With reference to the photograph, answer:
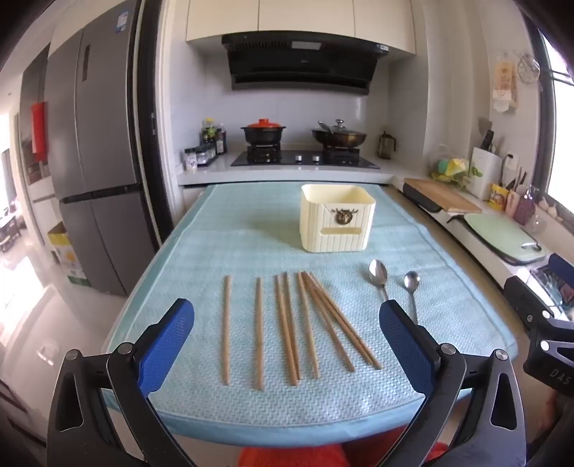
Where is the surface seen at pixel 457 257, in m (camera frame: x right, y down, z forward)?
(0.484, 0.056, 0.485)

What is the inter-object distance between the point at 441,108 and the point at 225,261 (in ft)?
4.193

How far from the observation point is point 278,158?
3.686ft

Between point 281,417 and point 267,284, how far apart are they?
0.831 feet

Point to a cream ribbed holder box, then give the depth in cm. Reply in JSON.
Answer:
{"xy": [337, 222], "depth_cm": 46.9}

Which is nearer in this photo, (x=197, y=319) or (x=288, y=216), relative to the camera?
(x=197, y=319)

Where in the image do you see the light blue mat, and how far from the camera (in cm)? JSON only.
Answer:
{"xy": [233, 233], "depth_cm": 58.4}

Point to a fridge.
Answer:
(97, 161)

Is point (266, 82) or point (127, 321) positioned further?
point (266, 82)

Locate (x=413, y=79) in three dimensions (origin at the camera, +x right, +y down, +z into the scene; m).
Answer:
(0.740, -0.912, 0.867)

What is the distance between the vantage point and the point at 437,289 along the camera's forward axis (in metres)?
0.388

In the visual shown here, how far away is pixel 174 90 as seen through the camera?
2.502 ft

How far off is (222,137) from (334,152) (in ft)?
2.309

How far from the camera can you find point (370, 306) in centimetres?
36.7

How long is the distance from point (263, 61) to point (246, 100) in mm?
314

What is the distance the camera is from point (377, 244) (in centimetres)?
54.2

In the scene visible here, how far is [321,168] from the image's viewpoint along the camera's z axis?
0.966 meters

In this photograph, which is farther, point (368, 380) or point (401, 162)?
point (401, 162)

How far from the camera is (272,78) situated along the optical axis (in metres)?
1.092

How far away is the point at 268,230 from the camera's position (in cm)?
59.9

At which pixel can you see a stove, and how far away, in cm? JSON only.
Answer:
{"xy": [305, 158], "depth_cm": 112.6}
